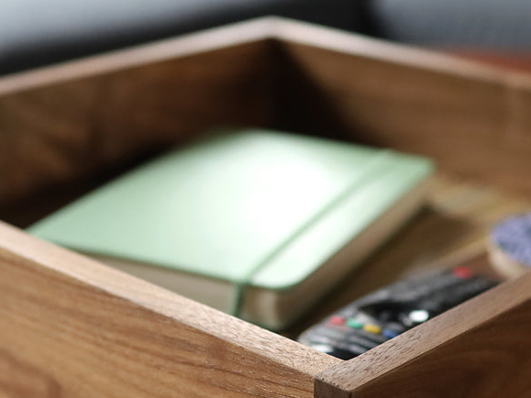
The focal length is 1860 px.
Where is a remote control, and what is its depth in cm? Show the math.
Location: (393, 311)
Endpoints: (303, 343), (495, 281)
Apparent size = √((495 − 303)² + (343 − 281)²) = 202 px
True size ≈ 10.1 cm
Depth = focal length × true size ÷ apparent size = 1860 × 10.1 ÷ 202 = 93.0 cm
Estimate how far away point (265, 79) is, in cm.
126.1
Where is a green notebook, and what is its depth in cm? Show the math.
Location: (247, 218)
Endpoints: (36, 234), (422, 202)
Apparent size = √((422 − 36)² + (234 − 202)²) = 387 px
True size ≈ 21.4 cm
Depth = focal length × true size ÷ apparent size = 1860 × 21.4 ÷ 387 = 102.9 cm
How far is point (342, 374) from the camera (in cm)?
77.0
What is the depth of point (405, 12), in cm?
218.8
